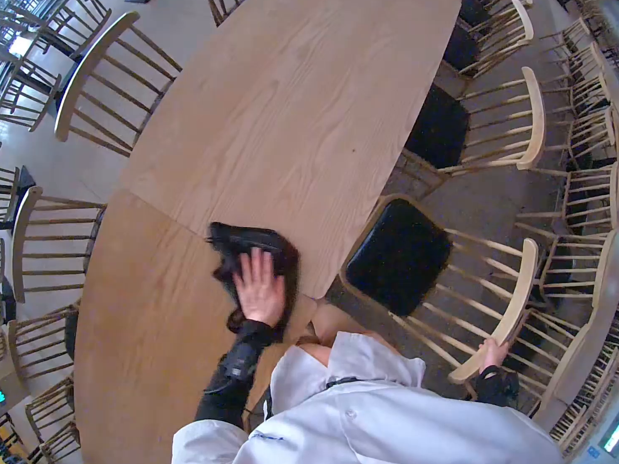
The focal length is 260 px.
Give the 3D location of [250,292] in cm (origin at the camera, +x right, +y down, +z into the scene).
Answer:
(-12.7, 13.2, 53.7)

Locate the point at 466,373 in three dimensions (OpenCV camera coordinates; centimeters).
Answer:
(40.5, 36.0, 49.6)

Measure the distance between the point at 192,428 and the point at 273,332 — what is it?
30.6cm

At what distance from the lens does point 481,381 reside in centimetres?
44.2

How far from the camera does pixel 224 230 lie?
558 millimetres

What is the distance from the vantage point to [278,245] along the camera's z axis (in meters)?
0.556

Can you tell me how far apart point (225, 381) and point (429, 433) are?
32.0 cm

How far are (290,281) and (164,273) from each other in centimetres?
30.8

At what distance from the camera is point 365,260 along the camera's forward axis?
90.8cm

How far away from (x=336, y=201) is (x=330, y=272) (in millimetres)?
158

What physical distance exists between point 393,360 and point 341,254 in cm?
26.1

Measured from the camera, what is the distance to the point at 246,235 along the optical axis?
1.826 feet

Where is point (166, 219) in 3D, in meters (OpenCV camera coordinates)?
(-0.337, -0.030, 0.542)

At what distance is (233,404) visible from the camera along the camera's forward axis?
35.1 centimetres

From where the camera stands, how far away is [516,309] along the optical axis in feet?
1.732

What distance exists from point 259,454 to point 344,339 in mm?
394

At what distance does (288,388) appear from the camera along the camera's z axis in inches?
17.20

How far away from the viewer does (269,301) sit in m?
0.536
